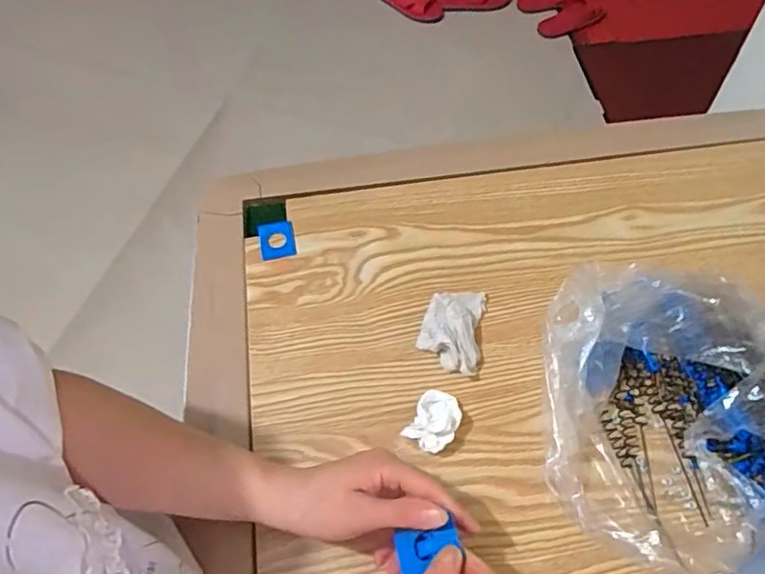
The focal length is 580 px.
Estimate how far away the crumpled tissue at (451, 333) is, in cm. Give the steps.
Opposite edges: (460, 292), (461, 375)
Physical span ≈ 7.2 cm
Span in pixels = √((461 − 460)² + (375 − 292)²) = 83 px
Depth = focal length × physical span / span in pixels = 580 × 7.2 / 83 = 50.3 cm
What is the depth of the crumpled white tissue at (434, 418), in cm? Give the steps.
Opposite edges: (450, 394), (420, 450)
Physical span ≈ 5.1 cm
Span in pixels = √((450 − 420)² + (450 − 394)²) = 64 px
Depth = focal length × physical span / span in pixels = 580 × 5.1 / 64 = 46.2 cm
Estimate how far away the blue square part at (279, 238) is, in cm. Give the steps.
Opposite edges: (259, 244), (295, 237)
Physical span ≈ 3.5 cm
Span in pixels = √((295 − 259)² + (244 − 237)²) = 37 px
Depth = focal length × physical span / span in pixels = 580 × 3.5 / 37 = 54.9 cm
